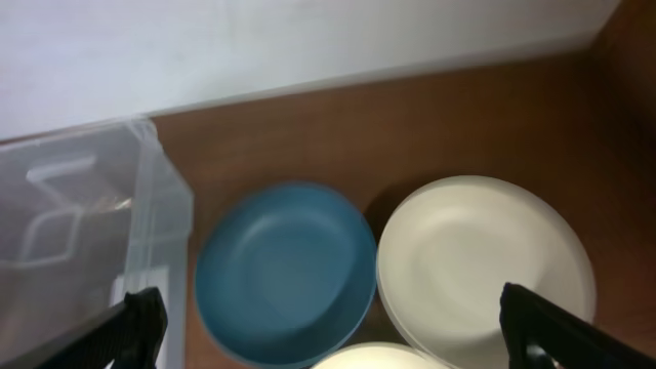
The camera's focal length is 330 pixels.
Operator: Swinging the camera left or right: which one points it more away from the white bowl @ (477, 236)?
a. left
b. right
Robot: a
Operator: After exchanging the two side halves of this picture, would the right half contain the part of the white bowl @ (477, 236)?
a. no
b. yes
Robot: a
